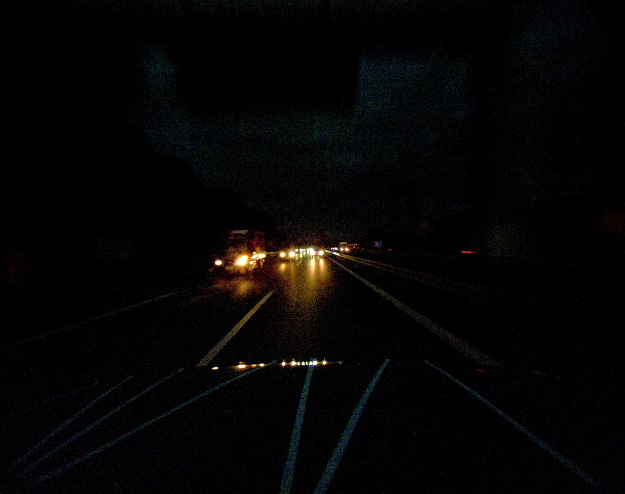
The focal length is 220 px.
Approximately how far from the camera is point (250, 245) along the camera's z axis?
14.6 meters

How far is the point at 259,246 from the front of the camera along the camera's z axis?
16632mm

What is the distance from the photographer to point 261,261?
57.0ft

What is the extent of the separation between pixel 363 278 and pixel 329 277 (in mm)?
1779

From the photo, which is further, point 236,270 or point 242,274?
point 242,274

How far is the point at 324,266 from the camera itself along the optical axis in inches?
713

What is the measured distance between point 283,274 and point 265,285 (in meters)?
3.49

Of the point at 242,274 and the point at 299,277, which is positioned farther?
the point at 242,274

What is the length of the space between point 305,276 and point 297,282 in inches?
83.8

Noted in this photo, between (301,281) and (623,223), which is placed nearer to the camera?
(301,281)

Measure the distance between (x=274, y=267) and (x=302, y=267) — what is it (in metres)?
2.90

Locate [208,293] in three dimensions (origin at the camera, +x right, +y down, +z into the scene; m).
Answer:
(-4.12, 1.72, 8.58)

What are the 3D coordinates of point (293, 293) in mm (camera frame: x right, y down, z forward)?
(-743, 1614, 8053)

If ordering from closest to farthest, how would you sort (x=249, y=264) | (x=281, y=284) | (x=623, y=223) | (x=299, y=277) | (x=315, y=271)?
(x=281, y=284), (x=299, y=277), (x=249, y=264), (x=315, y=271), (x=623, y=223)

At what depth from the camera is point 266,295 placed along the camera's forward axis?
7.83 m

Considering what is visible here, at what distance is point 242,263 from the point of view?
1346 cm

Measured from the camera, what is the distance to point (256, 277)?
42.5ft

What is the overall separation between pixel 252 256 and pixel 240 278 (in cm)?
242

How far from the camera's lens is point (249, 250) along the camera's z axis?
46.9ft

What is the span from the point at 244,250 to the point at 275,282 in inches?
207

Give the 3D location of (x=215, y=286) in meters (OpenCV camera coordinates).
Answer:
(-4.50, 1.72, 10.06)

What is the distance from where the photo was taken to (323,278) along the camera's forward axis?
38.0ft

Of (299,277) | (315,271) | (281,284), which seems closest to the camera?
(281,284)
